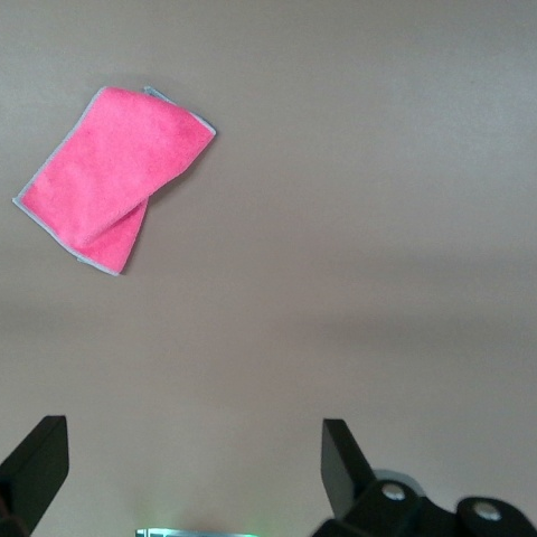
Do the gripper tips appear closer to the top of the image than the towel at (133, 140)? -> No
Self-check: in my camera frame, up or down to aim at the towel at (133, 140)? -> Up
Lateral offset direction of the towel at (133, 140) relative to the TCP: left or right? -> Left
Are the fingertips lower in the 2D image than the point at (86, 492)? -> No
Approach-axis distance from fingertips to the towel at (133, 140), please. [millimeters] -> 383mm
